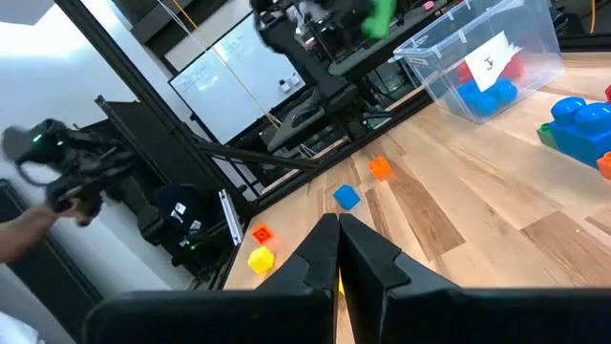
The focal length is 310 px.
how far away is the surface at (154, 60) from the camera in this shot
No need to be exact. -> 3.5 meters.
how far away is the surface at (102, 86) from the camera in this shot
No need to be exact. -> 2.9 meters.
how far away is the surface at (242, 109) from the camera in this shot
No need to be exact. -> 3.4 meters.
how far away is the surface at (514, 15) from the camera in this shot
No need to be exact. -> 0.4 meters.
how far away is the surface at (205, 64) from the camera in this shot
No need to be exact. -> 3.3 meters.
